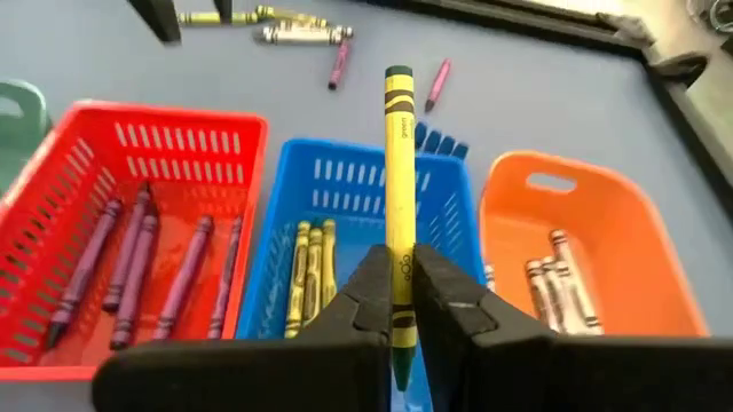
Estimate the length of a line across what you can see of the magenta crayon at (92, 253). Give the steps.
Physical size ≈ 8.9 cm
Edge pixels: (47, 348), (118, 200)
Size in the image = √((118 - 47)² + (348 - 200)²) = 164 px
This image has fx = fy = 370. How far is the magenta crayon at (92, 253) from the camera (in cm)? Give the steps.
Depth = focal length · physical size / size in the image = 370 · 8.9 / 164 = 20.1 cm
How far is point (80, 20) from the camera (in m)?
0.365
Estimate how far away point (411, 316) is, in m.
0.099
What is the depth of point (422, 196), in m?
0.251
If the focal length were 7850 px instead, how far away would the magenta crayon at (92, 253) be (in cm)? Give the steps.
Depth = focal length · physical size / size in the image = 7850 · 8.9 / 164 = 426.0 cm
